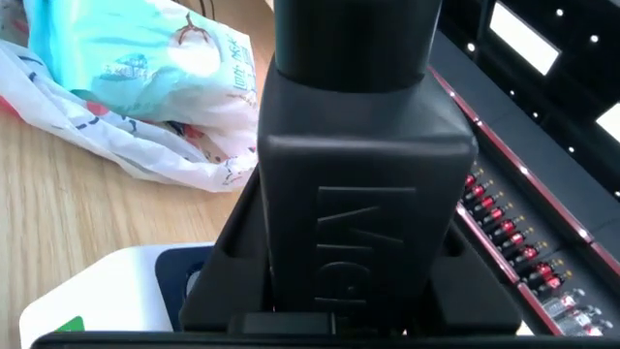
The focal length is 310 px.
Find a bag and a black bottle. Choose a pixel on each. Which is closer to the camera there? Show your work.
Bag: at (160, 159), depth: about 21.2 cm
Black bottle: at (369, 145), depth: about 5.2 cm
Depths: 5.2 < 21.2
Closer: black bottle
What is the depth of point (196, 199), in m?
0.287
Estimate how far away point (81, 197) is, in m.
0.191
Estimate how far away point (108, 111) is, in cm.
19.3
